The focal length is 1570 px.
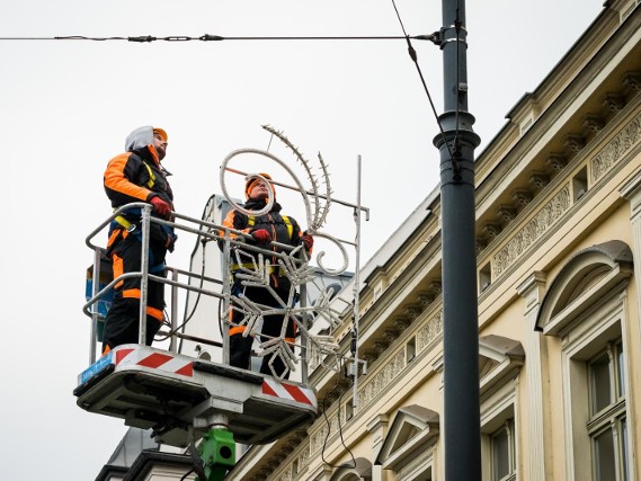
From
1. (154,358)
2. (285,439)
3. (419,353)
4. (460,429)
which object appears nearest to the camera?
(460,429)

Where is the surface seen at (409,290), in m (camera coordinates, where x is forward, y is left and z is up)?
(21.07, -1.20, -0.67)

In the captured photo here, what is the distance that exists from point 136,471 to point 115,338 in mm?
24035

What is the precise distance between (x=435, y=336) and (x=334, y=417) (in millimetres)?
4062

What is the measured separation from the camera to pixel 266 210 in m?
13.1

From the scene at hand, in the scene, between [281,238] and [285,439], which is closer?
[281,238]

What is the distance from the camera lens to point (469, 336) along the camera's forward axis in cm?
929

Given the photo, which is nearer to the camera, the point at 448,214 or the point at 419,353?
the point at 448,214

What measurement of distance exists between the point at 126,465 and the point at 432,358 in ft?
75.3

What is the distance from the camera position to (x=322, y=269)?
14477 millimetres

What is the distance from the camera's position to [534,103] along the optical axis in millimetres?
18497

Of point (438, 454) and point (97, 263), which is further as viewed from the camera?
point (438, 454)

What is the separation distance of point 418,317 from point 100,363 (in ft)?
31.6

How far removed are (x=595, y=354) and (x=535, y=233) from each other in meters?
2.14

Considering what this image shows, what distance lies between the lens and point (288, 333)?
13784 mm

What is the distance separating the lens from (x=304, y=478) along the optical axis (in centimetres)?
2471

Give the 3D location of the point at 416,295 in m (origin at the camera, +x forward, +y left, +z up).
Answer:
(21.07, -1.29, -0.74)

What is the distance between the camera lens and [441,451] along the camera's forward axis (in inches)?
783

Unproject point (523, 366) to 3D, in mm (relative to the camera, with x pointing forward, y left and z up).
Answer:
(18030, -2336, -1454)

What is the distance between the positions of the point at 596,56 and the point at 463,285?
7.78 m

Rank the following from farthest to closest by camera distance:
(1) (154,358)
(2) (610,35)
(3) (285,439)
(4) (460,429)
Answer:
(3) (285,439) > (2) (610,35) > (1) (154,358) > (4) (460,429)

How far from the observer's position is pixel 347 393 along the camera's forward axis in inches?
945

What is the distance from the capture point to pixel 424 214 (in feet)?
73.8
